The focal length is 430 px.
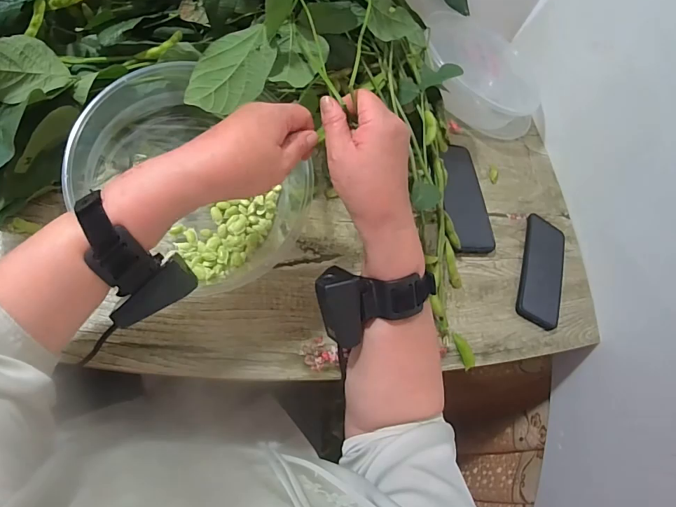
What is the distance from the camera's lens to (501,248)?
22.88 inches

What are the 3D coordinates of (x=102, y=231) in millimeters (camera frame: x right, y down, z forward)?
(-151, -11, 248)

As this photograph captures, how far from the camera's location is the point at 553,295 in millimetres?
575

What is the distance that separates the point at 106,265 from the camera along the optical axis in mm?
252

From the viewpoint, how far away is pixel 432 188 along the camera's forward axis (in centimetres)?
49.4

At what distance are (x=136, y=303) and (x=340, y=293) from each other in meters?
0.165

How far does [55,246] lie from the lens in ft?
0.762

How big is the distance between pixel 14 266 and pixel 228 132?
0.576 ft

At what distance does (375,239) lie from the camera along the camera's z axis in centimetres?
34.9

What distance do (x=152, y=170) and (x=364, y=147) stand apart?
164mm

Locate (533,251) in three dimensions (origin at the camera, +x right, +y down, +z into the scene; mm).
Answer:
(292, 6, 593)

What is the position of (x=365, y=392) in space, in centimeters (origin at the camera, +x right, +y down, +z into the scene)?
(3.0, 12.9, 38.8)

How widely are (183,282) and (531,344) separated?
0.467m

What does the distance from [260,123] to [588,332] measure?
59.9 centimetres

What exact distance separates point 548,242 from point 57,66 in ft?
2.303

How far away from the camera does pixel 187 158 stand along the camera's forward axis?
10.57 inches

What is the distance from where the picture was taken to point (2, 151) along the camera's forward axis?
0.294m

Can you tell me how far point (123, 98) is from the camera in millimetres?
386
